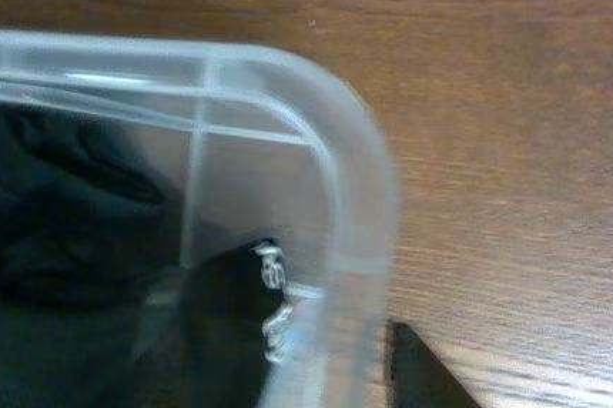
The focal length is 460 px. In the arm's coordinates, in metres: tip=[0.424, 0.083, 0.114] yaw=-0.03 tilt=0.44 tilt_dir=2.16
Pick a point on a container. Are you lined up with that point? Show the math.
Container: pixel (244, 121)
Spot straight below the gripper: (338, 241)
Error right in the image ≈ -0.045 m
Error up in the image ≈ 0.054 m
Image right, in the arm's axes = (cos(yaw), sin(yaw)) = (cos(-0.03), sin(-0.03)) = (1.000, -0.030)
Image up, in the arm's axes = (-sin(yaw), cos(yaw)) = (0.030, 1.000)
Move = error right × image right + error up × image up = -0.045 × (1.000, -0.030) + 0.054 × (0.030, 1.000) = (-0.043, 0.055) m
Target = tip + move = (0.424, 0.083) + (-0.043, 0.055) = (0.381, 0.138) m
Distance to move = √((-0.043)² + 0.055²) = 0.070 m
Lined up (within 0.02 m)? 0.070 ≥ 0.02, so no
